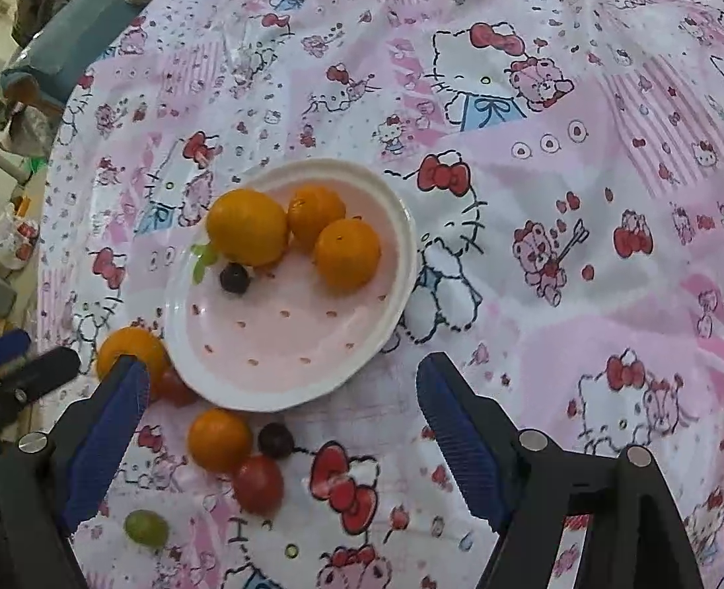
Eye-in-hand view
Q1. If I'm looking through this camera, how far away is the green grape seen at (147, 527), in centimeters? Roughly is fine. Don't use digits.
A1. Twenty-two centimetres

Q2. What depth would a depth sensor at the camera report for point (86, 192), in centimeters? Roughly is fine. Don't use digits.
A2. Forty-three centimetres

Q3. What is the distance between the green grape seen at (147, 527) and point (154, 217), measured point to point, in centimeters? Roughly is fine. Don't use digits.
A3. Twenty-nine centimetres

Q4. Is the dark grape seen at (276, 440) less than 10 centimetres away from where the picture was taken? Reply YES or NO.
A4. NO

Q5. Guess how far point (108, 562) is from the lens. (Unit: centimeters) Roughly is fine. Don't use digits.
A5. Twenty-two centimetres

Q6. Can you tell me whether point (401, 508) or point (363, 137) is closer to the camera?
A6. Point (401, 508)

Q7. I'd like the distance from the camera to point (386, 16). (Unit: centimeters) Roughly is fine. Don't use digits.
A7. Thirty-six centimetres

